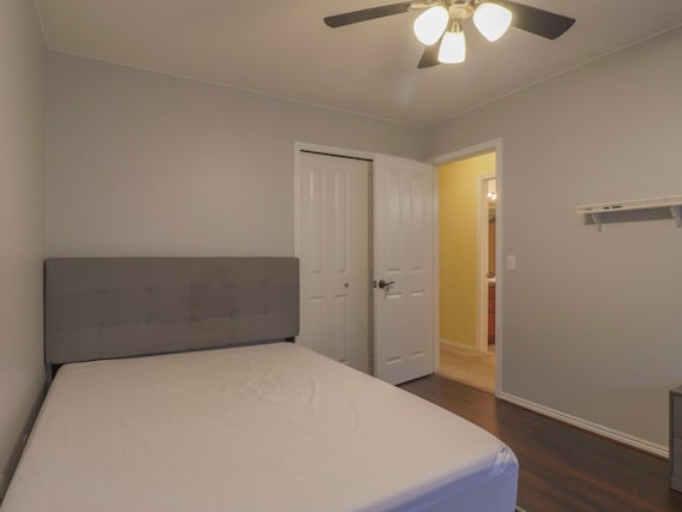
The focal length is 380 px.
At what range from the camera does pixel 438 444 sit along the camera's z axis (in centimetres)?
124

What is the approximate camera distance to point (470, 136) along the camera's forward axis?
3377 mm

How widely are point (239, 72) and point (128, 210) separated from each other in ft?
3.96

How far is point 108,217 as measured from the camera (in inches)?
96.3

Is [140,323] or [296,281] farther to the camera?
[296,281]

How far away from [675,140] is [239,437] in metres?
2.73

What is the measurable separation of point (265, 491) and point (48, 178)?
2.30 m

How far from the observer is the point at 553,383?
9.09 feet

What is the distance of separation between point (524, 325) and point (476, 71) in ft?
6.31

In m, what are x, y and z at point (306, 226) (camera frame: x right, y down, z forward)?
(-0.29, -0.25, 3.19)

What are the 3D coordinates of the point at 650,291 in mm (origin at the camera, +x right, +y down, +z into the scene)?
(1851, 215, 2263)

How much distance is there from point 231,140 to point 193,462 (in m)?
2.29

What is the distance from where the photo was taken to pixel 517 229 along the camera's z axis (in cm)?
302

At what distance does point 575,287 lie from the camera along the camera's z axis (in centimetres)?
263

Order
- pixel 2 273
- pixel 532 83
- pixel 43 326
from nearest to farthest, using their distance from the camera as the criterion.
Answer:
pixel 2 273 → pixel 43 326 → pixel 532 83

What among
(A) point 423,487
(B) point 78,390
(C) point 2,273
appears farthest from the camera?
(B) point 78,390

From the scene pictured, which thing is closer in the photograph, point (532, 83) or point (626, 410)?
point (626, 410)

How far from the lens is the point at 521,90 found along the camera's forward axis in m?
2.93

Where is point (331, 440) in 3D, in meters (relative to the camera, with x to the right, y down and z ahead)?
(-0.03, 0.62, 1.27)

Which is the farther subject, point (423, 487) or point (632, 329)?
point (632, 329)

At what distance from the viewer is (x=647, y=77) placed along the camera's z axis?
2263 mm

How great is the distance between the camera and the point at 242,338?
2.75 m

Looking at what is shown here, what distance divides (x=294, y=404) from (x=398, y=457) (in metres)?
0.57
